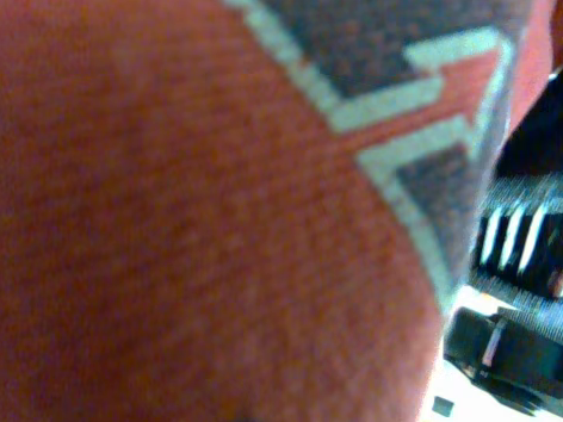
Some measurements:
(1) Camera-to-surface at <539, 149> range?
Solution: 0.100 m.
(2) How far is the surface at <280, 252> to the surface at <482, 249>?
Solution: 0.083 m.
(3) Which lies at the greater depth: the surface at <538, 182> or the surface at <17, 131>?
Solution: The surface at <538, 182>.
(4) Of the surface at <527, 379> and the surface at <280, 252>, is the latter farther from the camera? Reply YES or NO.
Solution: NO.
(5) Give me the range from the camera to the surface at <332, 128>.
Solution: 0.069 m.
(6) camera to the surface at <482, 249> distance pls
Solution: 0.122 m.
